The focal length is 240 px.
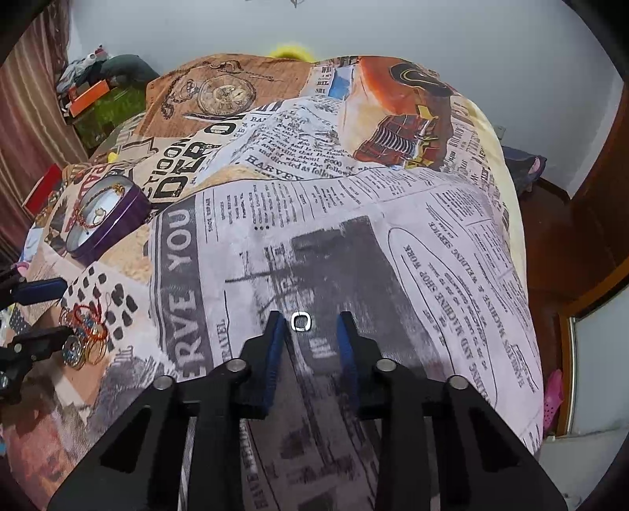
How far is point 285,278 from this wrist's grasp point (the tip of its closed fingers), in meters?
0.03

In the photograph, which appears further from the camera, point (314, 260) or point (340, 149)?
point (340, 149)

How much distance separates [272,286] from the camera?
13.4 centimetres

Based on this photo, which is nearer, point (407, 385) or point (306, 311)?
point (407, 385)

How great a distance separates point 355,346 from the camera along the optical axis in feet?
0.30

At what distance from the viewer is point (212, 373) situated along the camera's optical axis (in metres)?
0.07

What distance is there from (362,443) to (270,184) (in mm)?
168

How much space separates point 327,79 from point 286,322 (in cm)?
59.2

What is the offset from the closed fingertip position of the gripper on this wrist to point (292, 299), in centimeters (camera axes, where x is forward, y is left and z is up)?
(0.1, 0.9, 1.5)

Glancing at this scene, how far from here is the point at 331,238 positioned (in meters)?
0.15

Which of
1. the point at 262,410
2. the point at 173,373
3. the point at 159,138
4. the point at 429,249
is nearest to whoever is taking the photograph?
the point at 262,410

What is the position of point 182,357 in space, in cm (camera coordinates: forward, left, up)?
(10.6, 6.4, -5.0)

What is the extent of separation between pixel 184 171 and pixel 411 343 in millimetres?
246

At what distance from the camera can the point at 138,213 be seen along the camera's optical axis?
0.611 ft

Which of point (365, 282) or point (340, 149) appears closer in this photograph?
point (365, 282)

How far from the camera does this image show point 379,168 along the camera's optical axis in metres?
0.20

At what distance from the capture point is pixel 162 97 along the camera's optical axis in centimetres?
38.0

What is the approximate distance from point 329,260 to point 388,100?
16.58 inches

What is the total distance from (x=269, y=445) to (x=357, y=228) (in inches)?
5.24

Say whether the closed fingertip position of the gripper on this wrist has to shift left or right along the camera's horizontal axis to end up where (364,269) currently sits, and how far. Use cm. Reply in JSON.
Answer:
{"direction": "right", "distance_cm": 3.2}

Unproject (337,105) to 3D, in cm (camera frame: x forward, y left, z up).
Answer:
(29.6, -4.5, 22.2)

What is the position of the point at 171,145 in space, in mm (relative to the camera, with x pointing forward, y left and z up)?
(241, 166, 140)

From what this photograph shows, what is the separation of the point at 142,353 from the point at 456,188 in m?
0.26

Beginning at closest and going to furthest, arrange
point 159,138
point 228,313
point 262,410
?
point 262,410 → point 228,313 → point 159,138

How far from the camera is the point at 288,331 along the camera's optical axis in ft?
0.40

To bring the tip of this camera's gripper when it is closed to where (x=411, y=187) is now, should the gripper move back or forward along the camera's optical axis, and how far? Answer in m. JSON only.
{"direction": "forward", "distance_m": 0.049}

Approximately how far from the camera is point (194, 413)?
0.06 meters
